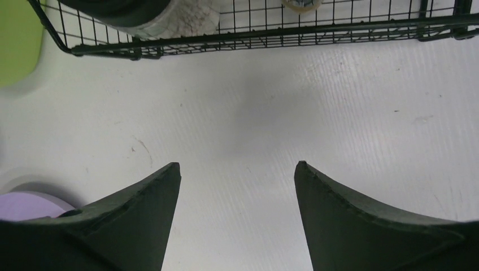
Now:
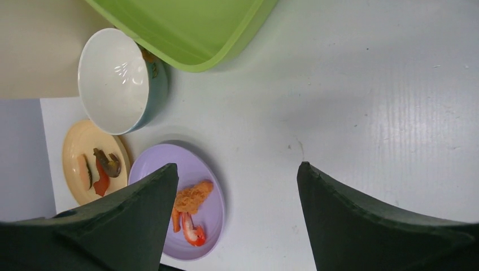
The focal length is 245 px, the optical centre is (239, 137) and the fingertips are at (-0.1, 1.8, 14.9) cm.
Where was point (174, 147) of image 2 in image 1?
[23, 194]
